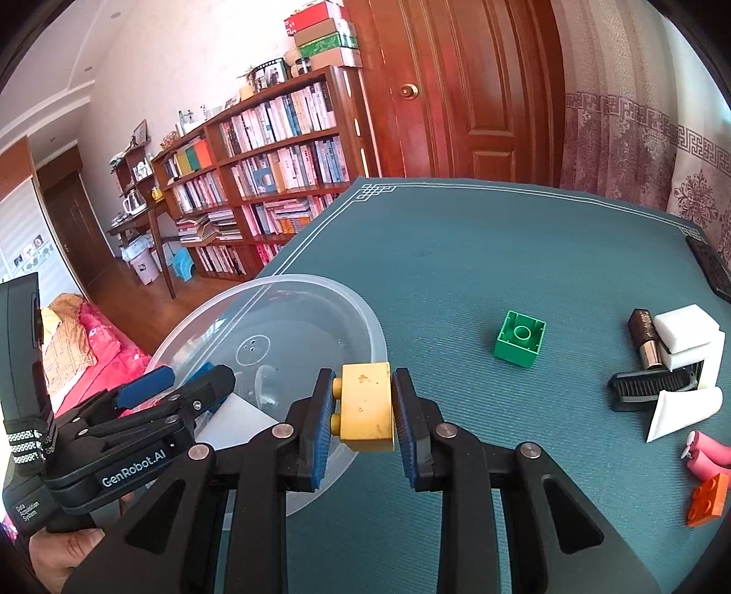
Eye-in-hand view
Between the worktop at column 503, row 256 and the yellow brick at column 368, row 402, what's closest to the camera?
the yellow brick

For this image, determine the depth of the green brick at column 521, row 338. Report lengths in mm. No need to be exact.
about 169 millimetres

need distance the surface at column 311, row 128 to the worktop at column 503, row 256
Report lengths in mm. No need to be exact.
about 1083 millimetres

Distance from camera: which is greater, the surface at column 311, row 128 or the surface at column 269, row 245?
the surface at column 269, row 245

